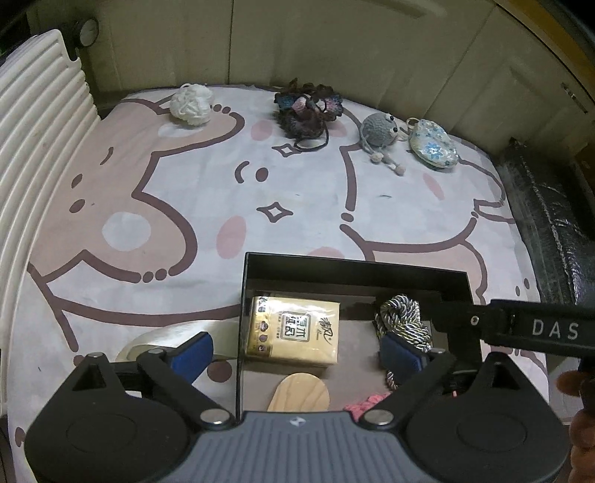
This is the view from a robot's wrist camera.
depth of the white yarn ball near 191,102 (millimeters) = 291
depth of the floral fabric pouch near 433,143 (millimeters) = 358
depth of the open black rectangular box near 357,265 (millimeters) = 204
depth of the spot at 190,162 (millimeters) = 291
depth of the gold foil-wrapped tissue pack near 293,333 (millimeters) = 208
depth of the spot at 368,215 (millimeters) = 304
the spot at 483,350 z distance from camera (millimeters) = 262
